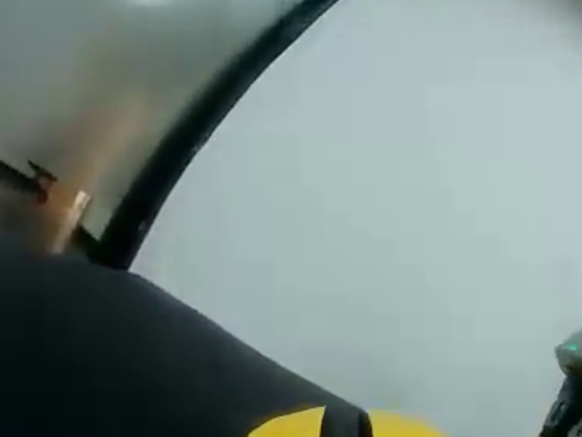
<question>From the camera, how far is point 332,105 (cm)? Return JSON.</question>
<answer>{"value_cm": 65.7}</answer>
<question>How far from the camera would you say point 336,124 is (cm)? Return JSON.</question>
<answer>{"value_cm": 64.5}</answer>
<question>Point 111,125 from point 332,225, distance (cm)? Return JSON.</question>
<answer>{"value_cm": 42.0}</answer>
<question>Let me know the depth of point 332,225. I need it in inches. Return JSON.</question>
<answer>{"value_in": 23.4}</answer>
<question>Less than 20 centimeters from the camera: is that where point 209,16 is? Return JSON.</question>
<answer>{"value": false}</answer>
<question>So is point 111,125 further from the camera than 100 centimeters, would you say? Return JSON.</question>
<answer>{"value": false}</answer>
